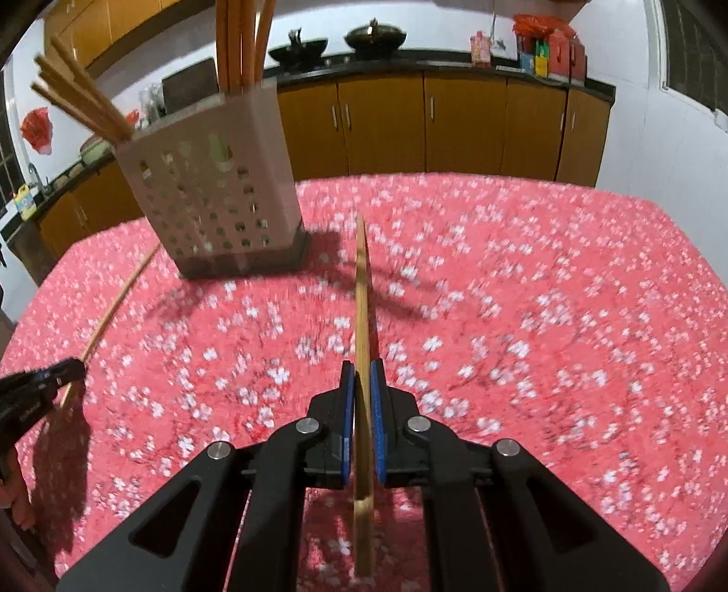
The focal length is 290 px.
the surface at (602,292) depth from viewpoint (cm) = 18.0
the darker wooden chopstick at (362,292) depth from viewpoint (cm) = 16.3
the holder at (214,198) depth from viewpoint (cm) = 17.8
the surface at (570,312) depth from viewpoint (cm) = 17.1
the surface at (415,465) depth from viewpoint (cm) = 6.3
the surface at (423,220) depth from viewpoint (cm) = 26.4
